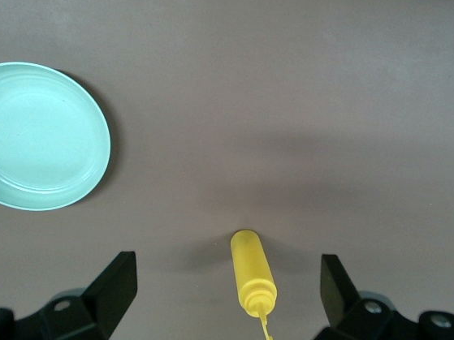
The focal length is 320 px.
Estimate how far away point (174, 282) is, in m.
0.513
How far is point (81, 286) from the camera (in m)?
0.493
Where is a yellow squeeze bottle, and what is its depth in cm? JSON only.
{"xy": [254, 281], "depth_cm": 38.0}
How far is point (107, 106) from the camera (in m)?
0.438
